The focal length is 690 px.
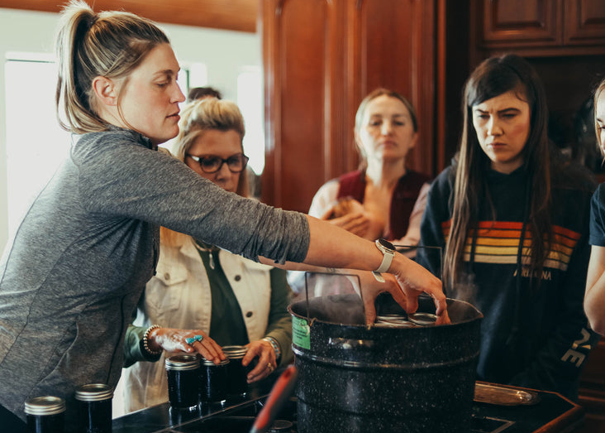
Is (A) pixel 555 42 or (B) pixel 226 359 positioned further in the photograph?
(A) pixel 555 42

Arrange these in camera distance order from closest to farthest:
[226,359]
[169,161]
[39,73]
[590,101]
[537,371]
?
1. [169,161]
2. [226,359]
3. [537,371]
4. [590,101]
5. [39,73]

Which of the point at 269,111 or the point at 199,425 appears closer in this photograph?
the point at 199,425

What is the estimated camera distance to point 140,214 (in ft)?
3.73

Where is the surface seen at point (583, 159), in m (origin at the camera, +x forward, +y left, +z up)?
(2.88, -1.18, 0.24)

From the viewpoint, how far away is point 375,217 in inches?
97.8

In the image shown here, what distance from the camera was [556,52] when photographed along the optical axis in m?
2.93

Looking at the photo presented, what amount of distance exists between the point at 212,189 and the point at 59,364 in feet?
1.40

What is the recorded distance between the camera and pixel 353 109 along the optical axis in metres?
3.06

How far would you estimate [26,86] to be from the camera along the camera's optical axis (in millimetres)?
3394

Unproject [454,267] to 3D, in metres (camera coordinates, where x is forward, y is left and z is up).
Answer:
(1.95, -0.43, -0.15)

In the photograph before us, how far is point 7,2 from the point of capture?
3.23m

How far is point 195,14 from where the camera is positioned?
3.71 meters

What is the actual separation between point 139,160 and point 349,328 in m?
0.44

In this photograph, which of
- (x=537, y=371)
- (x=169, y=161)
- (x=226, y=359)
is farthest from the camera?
(x=537, y=371)

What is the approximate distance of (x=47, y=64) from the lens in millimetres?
3457

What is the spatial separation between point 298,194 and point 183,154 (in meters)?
1.37

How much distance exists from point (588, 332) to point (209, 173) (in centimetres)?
110

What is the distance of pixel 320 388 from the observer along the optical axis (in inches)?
44.2

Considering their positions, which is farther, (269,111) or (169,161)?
(269,111)

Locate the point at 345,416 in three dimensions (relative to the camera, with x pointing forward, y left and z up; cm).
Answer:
(109, -7, -32)

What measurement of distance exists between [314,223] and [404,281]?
0.70 ft

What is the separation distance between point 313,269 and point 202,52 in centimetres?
265
